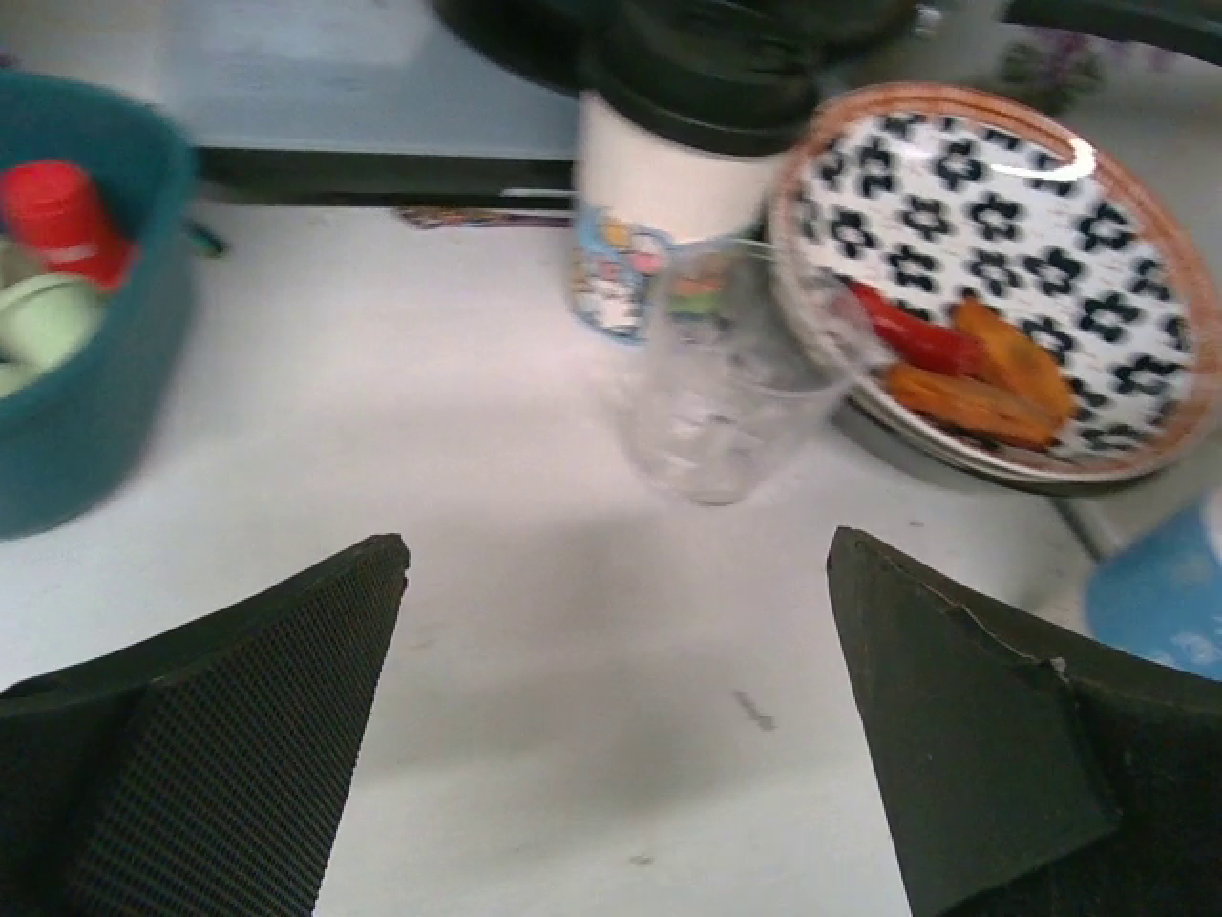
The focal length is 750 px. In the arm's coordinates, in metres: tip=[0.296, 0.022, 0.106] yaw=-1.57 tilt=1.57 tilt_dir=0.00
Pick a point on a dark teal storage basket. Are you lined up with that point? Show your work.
Dark teal storage basket: at (73, 430)
Where the gripper would land, going straight down: (538, 733)
Offset right in the image ≈ -0.136 m
Offset up in the image ≈ 0.054 m
Image right, in the arm's axes = (cos(yaw), sin(yaw)) = (cos(-1.57), sin(-1.57)) = (0.001, -1.000)
Image up, in the arm's axes = (-sin(yaw), cos(yaw)) = (1.000, 0.001)
Move = offset right × image right + offset up × image up = -0.136 × (0.001, -1.000) + 0.054 × (1.000, 0.001) = (0.054, 0.136) m
Goal = tip + move = (0.296, 0.022) + (0.054, 0.136) = (0.350, 0.158) m
Length of the move = √(0.054² + 0.136²) = 0.146 m
Lined up (within 0.02 m)? 0.146 ≥ 0.02, so no
